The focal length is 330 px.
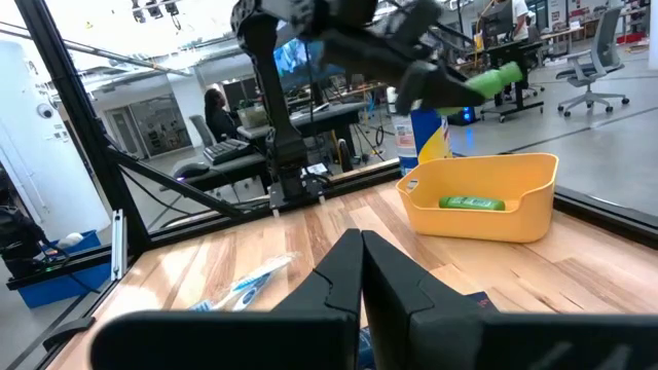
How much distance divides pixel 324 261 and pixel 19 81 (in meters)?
4.303

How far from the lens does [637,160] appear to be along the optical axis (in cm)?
247.9

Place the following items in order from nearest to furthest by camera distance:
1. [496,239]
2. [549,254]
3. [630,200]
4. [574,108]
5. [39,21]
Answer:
[549,254] → [496,239] → [39,21] → [630,200] → [574,108]

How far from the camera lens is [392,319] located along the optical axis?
0.232 feet

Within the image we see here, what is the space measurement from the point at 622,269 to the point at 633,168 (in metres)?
2.795

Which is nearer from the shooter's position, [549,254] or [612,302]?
[612,302]

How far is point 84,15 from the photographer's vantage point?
3994 millimetres

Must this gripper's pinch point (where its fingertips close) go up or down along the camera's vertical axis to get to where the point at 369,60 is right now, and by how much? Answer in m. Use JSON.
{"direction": "up", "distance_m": 0.172}

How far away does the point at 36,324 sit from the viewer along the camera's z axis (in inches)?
94.62

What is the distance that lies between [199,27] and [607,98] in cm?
512.1

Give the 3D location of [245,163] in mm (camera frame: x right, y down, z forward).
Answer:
(-294, -79, 1162)

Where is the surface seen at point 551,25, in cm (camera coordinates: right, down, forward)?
(288.4, -210.4, 431.5)

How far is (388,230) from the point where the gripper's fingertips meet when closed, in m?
0.460

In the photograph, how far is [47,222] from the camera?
316.8 centimetres

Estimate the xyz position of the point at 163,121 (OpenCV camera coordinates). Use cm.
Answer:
(-220.8, -86.4, 443.3)

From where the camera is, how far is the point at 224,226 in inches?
30.04

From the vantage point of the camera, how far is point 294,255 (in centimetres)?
51.6

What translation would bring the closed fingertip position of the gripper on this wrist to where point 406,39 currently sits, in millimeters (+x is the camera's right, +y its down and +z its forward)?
(80, -193, 287)

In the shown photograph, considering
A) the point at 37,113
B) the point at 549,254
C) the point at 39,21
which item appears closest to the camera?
the point at 549,254

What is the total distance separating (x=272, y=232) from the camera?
0.672 m

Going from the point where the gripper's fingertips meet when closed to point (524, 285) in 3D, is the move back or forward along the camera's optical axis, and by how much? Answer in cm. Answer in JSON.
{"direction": "forward", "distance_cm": 24.7}

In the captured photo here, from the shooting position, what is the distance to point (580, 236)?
41.0 centimetres

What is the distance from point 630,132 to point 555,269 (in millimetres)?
3737

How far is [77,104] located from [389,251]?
0.776 meters

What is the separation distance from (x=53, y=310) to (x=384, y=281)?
133.25 inches

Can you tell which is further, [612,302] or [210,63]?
[210,63]

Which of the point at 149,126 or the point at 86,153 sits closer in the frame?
the point at 86,153
